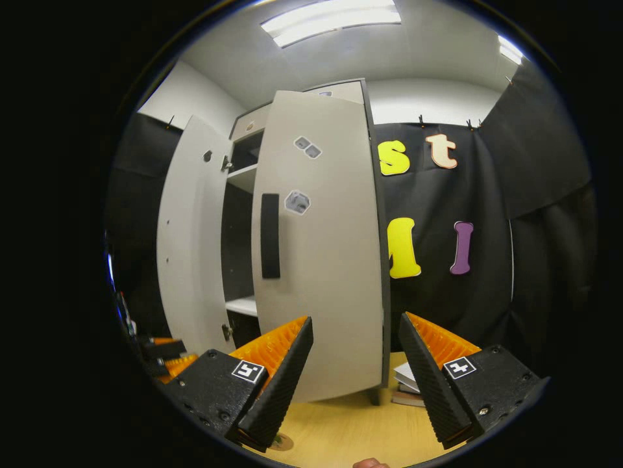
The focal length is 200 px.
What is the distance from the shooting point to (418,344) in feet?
0.278

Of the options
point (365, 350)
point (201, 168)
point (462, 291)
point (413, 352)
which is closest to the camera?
point (413, 352)

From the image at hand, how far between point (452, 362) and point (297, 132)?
458 millimetres

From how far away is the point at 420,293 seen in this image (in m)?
0.759

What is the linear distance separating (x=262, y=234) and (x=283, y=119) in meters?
0.304

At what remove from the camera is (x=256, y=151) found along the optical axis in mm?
719

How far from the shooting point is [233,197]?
0.663 meters

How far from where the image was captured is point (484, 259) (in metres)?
0.653

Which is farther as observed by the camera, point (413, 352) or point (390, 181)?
point (390, 181)

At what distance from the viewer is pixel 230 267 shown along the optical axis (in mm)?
637

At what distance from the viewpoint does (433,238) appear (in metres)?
0.760

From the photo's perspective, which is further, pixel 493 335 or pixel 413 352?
pixel 493 335

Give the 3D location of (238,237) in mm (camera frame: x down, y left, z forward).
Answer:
(10, 274, 692)

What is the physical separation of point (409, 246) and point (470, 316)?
1.834 feet

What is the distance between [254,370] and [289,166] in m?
0.360

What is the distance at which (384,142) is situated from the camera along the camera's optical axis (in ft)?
2.844

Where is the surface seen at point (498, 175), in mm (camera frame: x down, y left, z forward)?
(-407, -966, 625)

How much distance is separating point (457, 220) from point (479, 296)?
1.488ft

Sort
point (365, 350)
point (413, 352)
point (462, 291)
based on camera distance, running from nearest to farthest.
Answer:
point (413, 352) → point (365, 350) → point (462, 291)

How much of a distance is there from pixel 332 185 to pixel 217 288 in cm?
49.6

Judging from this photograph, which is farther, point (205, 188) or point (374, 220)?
point (205, 188)

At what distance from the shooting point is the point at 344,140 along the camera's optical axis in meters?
0.383

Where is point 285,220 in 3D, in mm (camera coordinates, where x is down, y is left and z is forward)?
(-28, 45, 339)
